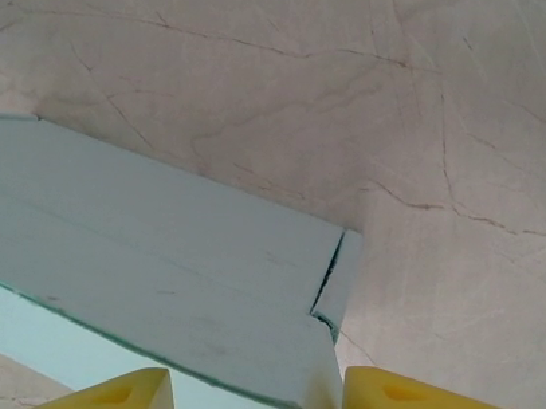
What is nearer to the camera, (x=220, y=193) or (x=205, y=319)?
(x=205, y=319)

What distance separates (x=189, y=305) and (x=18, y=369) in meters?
0.198

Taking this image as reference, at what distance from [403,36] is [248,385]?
0.524 feet

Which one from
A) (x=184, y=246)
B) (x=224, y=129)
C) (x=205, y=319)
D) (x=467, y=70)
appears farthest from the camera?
(x=224, y=129)

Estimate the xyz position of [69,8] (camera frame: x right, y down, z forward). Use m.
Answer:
(-0.088, -0.085, 0.222)

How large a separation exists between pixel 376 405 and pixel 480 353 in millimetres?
148

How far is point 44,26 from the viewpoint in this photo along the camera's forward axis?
0.739 ft

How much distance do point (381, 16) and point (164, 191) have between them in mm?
104

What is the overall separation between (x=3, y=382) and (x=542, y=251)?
0.809ft

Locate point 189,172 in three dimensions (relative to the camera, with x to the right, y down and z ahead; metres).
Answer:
(-0.035, -0.013, 0.219)

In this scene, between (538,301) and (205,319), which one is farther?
(538,301)

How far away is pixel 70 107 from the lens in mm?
227

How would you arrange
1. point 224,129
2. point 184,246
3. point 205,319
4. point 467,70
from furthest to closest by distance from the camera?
point 224,129
point 467,70
point 184,246
point 205,319

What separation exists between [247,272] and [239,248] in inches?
0.65

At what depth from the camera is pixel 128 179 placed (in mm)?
177

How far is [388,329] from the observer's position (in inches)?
8.29

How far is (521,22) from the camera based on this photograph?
18.9 cm

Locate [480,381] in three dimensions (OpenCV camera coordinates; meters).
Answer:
(0.080, 0.068, 0.206)

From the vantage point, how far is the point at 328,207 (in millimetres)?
210

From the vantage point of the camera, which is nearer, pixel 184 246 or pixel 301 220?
pixel 184 246

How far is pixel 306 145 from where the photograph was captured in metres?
0.209

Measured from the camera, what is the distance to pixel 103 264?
0.328ft

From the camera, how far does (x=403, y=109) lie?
20.0cm
